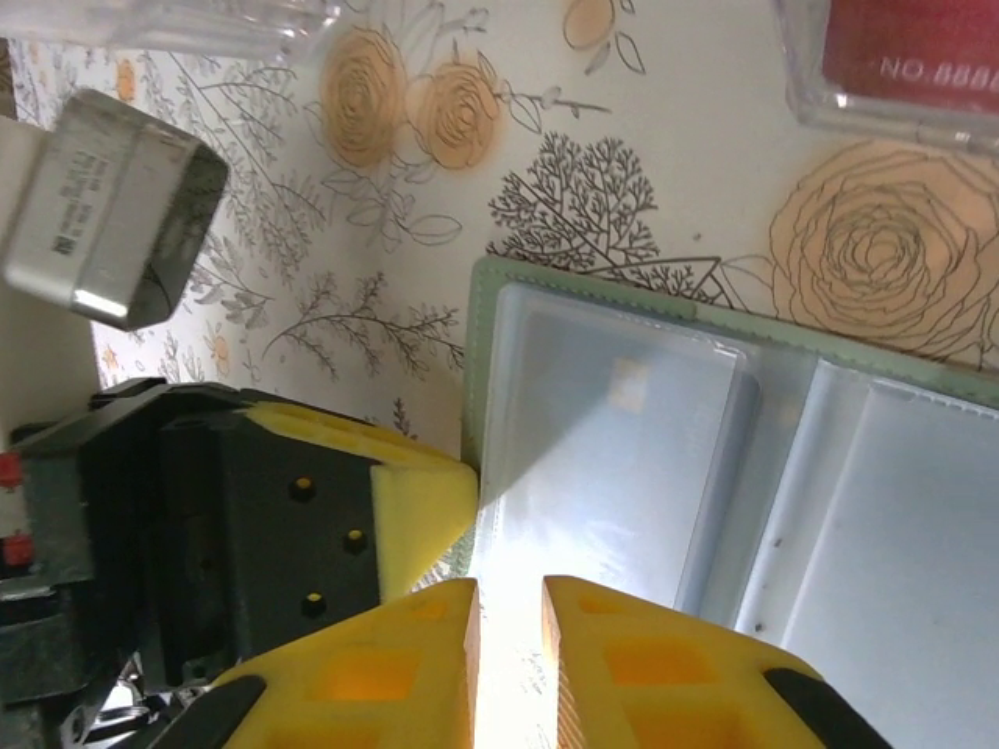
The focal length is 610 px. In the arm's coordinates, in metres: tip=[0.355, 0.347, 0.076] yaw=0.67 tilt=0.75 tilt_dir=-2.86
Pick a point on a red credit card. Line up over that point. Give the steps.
Red credit card: at (921, 47)
Going straight down, the gripper lands at: (661, 506)
Error right in the picture ≈ 0.041 m
Error up in the picture ≈ 0.080 m
Picture right, in the arm's axes = (cos(yaw), sin(yaw)) = (cos(0.67), sin(0.67)) = (0.784, 0.621)
Picture up, in the arm's axes = (-sin(yaw), cos(yaw)) = (-0.621, 0.784)
Move = error right × picture right + error up × picture up = 0.041 × (0.784, 0.621) + 0.080 × (-0.621, 0.784) = (-0.018, 0.088) m
New position = tip + move = (0.355, 0.347) + (-0.018, 0.088) = (0.337, 0.435) m
Length of the move = √((-0.018)² + 0.088²) = 0.090 m
Already lined up (within 0.02 m)? 0.090 ≥ 0.02, so no
